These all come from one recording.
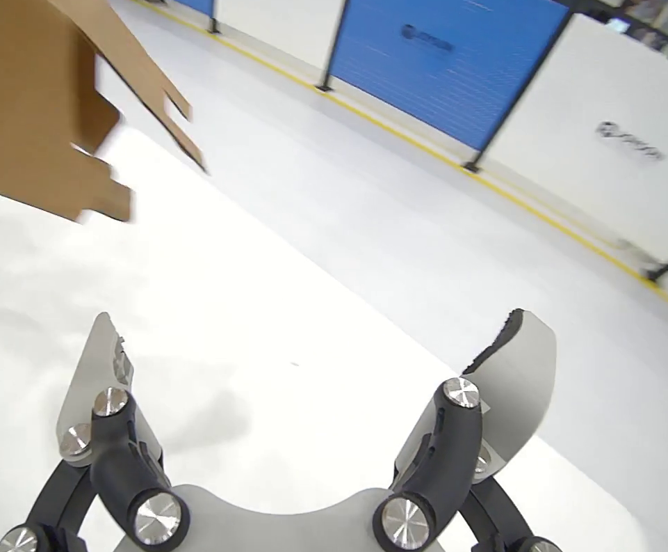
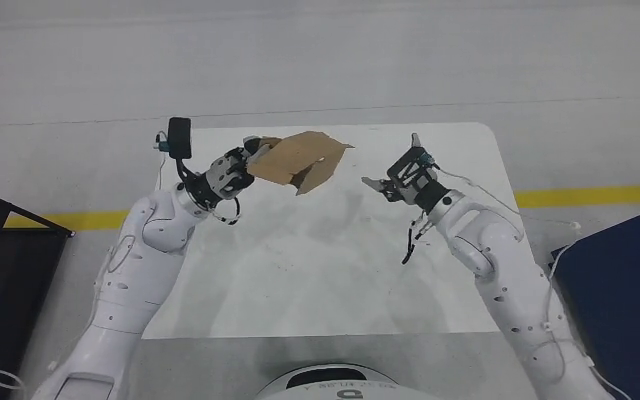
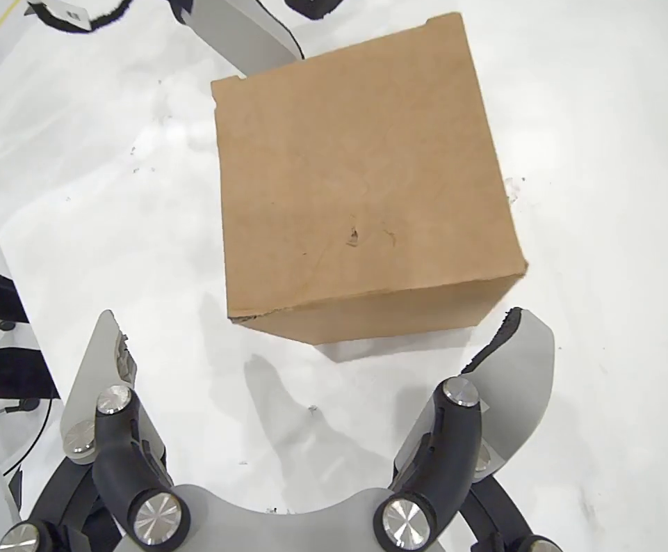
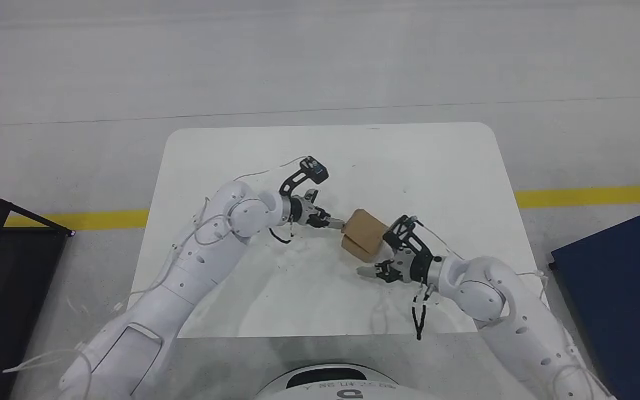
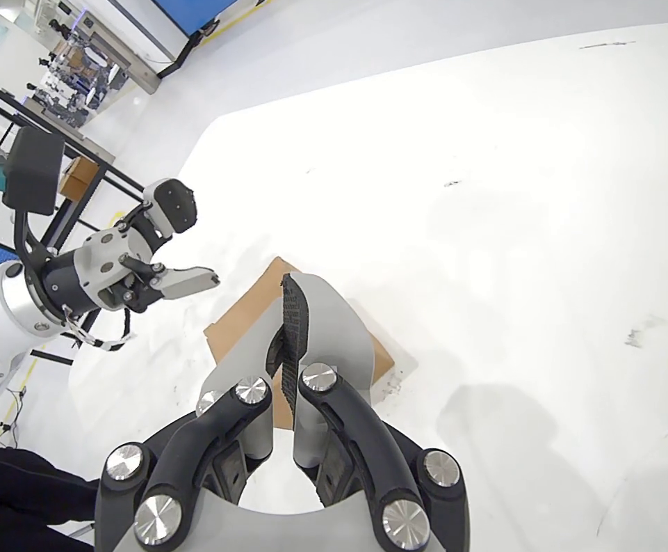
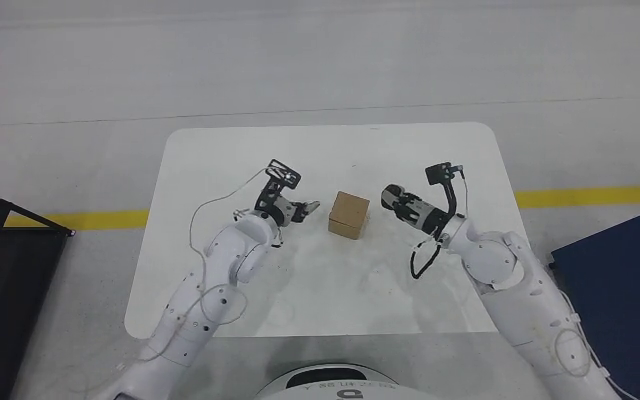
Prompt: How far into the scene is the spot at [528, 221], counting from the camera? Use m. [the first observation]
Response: 2.18 m

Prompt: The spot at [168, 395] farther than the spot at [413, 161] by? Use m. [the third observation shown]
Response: 0.10 m

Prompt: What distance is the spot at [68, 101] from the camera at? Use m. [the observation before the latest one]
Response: 3.65 m

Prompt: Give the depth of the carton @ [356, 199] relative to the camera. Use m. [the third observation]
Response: 0.09 m

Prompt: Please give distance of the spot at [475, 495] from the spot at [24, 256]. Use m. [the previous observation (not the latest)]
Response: 0.36 m

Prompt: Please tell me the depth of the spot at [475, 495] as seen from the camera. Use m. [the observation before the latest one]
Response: 0.18 m

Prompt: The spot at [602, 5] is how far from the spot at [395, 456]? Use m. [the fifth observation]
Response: 1.52 m

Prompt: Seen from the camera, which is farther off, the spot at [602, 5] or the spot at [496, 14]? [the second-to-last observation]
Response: The spot at [496, 14]

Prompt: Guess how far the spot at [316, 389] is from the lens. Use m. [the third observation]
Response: 0.17 m

